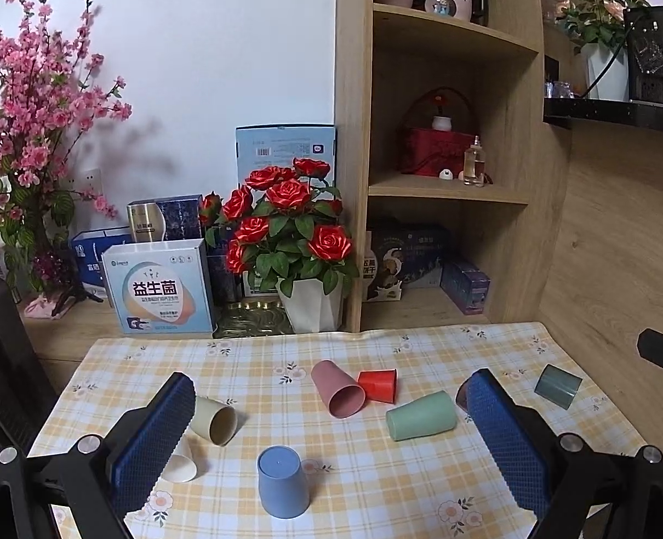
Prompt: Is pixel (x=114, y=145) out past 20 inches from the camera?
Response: yes

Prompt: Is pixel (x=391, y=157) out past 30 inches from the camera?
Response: yes

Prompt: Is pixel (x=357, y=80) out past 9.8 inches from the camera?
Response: yes

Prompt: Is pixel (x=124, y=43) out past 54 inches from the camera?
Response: no

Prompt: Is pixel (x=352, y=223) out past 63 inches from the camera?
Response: no

